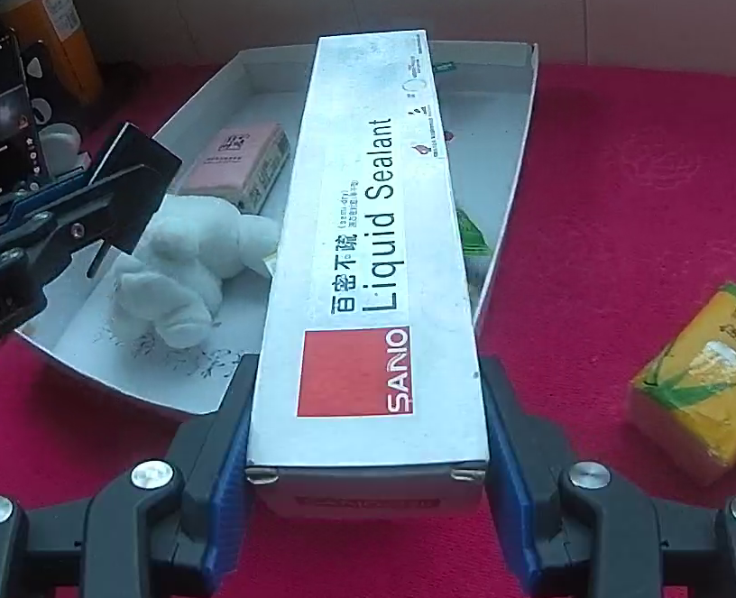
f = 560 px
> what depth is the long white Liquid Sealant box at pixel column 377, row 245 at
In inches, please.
I'd estimate 4.9 in.
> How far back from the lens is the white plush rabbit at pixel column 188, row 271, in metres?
Maybe 0.271 m.
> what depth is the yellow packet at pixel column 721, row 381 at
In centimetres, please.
Approximately 17.8 cm.
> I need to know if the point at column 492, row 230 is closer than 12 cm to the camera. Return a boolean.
false
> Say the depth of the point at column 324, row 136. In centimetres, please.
The point at column 324, row 136 sits about 15.3 cm away.
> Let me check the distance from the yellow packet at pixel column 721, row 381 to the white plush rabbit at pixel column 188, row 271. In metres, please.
Straight line: 0.245 m.
